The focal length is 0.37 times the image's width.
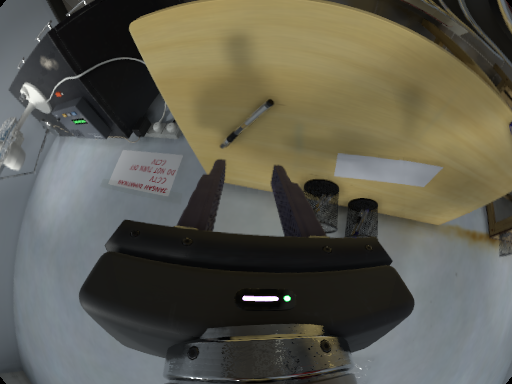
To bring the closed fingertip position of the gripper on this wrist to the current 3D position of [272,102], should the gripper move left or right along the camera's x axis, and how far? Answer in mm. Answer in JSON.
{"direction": "right", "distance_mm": 28}

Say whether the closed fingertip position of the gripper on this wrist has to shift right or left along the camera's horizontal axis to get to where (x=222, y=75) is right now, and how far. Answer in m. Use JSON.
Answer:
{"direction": "left", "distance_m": 0.032}

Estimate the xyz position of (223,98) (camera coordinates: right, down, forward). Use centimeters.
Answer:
(-4.4, -12.7, 23.4)

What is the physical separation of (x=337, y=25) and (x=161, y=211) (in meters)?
0.57

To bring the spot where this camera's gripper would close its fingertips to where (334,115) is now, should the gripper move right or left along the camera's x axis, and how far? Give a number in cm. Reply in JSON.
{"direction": "right", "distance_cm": 10.8}

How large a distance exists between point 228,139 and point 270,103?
0.373 feet

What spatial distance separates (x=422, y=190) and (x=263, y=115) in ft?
1.19

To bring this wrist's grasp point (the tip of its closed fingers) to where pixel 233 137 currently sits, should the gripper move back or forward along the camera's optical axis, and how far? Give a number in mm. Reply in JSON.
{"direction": "forward", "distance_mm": 91}

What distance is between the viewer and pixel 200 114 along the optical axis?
0.898ft

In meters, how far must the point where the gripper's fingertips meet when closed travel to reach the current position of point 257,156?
0.16

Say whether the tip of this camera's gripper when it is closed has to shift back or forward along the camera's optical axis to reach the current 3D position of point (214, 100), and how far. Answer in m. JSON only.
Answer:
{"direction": "forward", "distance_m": 0.033}

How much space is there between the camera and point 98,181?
0.57 m

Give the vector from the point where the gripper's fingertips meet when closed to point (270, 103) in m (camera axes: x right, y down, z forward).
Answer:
(0.026, -0.087, 0.009)

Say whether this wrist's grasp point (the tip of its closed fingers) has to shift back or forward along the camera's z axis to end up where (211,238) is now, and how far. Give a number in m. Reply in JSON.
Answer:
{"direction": "back", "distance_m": 0.133}

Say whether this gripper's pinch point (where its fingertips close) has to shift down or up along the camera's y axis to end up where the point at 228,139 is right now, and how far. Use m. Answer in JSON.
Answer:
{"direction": "up", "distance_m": 0.066}

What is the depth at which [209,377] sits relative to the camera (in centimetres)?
2.6

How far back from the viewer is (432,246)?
1.354 feet

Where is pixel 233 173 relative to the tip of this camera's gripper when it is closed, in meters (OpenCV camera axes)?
(-0.046, -0.023, 0.246)

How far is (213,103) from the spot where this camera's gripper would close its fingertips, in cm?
12.3

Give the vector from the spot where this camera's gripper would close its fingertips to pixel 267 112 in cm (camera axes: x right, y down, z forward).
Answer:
(2.3, -8.7, 3.6)
